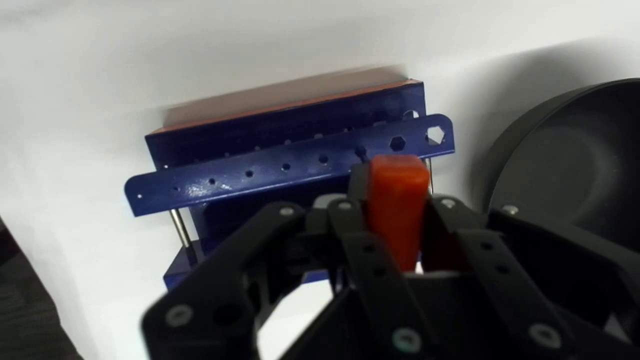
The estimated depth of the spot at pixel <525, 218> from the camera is 11.6 cm.
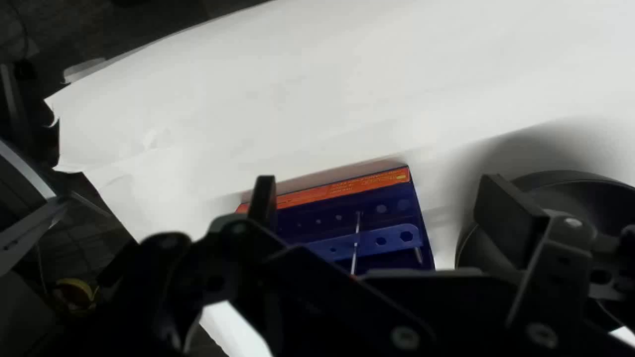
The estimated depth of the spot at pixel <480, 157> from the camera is 34.3 cm.
